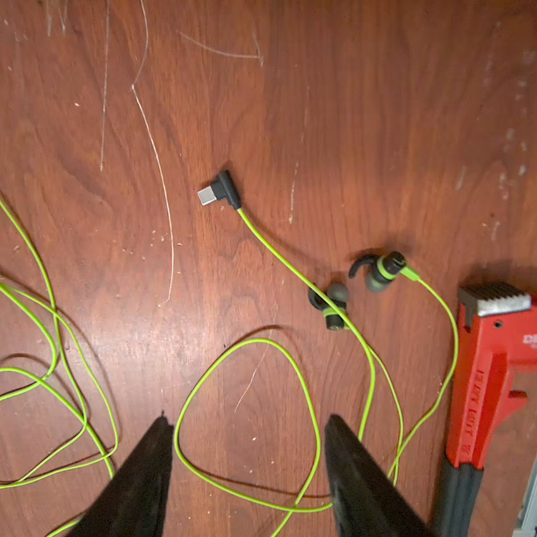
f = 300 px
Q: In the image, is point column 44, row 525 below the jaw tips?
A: Yes.
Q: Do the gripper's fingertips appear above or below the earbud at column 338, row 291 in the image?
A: Below.
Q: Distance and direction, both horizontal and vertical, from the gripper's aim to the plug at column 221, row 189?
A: 17 millimetres left; 49 millimetres up.
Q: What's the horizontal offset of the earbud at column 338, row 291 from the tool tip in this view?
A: 50 millimetres right.
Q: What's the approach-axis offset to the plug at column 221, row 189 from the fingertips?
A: 100 millimetres.
